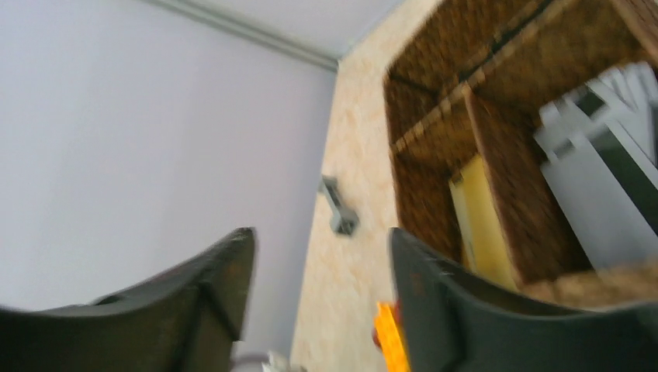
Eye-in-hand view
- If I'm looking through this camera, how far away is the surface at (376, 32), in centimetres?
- It's 60.3 cm away.
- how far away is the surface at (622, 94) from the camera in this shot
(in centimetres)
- The surface at (622, 94) sits about 20.9 cm away.
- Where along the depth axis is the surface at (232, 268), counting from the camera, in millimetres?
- It's about 112 mm away.
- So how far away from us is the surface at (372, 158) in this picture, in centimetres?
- It's roughly 51.7 cm from the lens.
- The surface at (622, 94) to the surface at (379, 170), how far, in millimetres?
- The distance is about 307 mm.
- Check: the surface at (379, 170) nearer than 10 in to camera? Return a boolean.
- false
